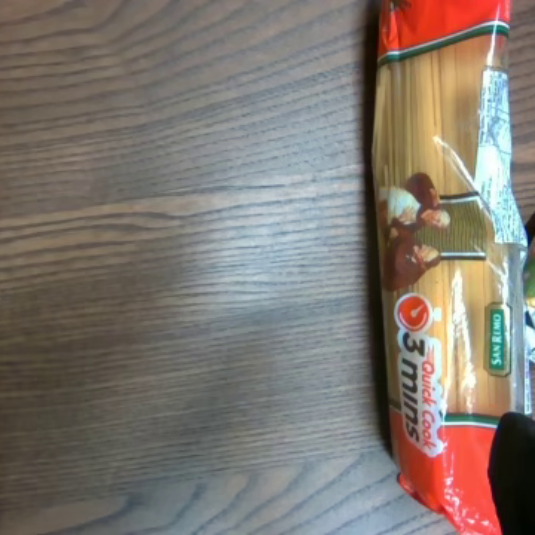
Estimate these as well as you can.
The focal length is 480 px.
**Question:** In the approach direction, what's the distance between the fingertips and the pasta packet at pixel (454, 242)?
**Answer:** Around 13.4 centimetres

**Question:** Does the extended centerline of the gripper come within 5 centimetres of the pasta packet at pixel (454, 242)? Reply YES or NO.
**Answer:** NO

